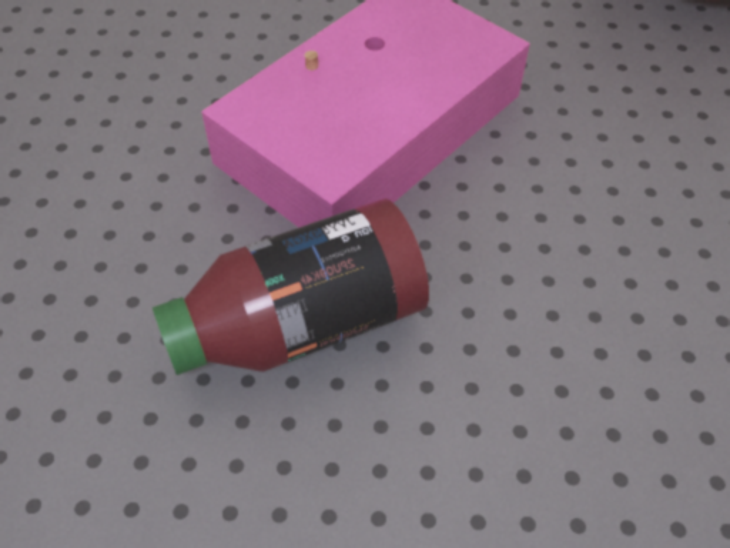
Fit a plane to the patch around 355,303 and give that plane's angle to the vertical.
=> approx. 29°
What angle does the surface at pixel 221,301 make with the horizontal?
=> approx. 34°
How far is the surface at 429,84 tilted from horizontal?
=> approx. 0°
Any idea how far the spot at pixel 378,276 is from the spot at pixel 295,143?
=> approx. 9 centimetres
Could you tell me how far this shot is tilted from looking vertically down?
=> approx. 36°
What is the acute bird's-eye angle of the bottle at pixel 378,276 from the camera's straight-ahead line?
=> approx. 65°
